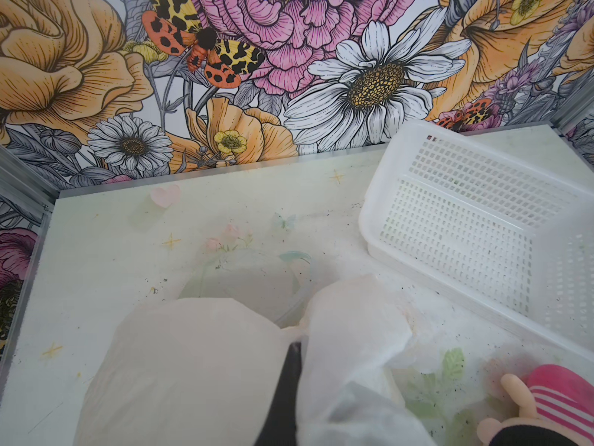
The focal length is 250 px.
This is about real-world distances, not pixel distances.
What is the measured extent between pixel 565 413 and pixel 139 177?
2.435 ft

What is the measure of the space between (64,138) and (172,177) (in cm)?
16.6

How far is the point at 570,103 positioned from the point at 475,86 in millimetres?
331

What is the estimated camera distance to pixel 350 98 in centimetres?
46.3

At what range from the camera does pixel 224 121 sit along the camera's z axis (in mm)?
450

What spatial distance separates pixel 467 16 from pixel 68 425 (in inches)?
30.48

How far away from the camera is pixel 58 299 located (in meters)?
0.393

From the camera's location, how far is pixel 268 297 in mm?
402

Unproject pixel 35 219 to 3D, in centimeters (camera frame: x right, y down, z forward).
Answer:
(-48.7, -0.6, 48.0)

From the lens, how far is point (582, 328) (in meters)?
0.342

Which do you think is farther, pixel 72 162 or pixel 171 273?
pixel 72 162

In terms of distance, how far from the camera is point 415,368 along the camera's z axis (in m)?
0.363

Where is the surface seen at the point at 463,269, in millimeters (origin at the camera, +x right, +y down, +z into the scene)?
(288, 75, 427)

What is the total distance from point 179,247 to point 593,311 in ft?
2.050

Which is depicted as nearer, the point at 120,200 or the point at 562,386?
the point at 562,386

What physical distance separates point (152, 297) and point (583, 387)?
595mm

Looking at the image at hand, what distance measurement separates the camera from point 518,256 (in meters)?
0.444

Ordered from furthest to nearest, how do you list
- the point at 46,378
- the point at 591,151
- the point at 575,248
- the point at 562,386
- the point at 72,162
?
the point at 591,151 → the point at 72,162 → the point at 575,248 → the point at 46,378 → the point at 562,386

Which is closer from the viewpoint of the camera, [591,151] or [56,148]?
[56,148]

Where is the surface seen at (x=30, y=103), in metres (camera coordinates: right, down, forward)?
(-0.378, -0.159, 0.360)

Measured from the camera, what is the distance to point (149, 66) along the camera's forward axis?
35.1 centimetres

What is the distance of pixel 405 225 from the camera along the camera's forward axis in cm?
46.3

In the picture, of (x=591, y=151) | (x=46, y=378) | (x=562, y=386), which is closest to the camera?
(x=562, y=386)
